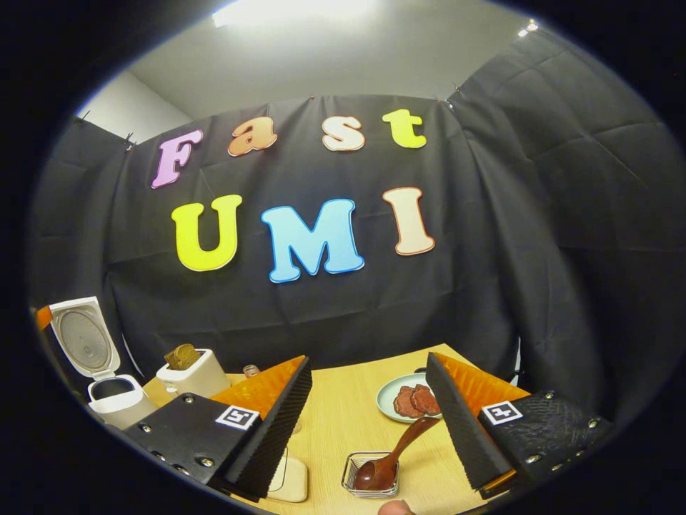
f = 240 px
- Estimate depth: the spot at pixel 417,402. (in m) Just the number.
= 0.393
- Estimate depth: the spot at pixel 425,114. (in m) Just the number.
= 0.945
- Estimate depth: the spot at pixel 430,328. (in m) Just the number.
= 0.852
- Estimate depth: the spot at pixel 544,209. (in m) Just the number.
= 0.522
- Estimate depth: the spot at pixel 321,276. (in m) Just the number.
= 0.863
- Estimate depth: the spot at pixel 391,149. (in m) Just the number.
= 0.919
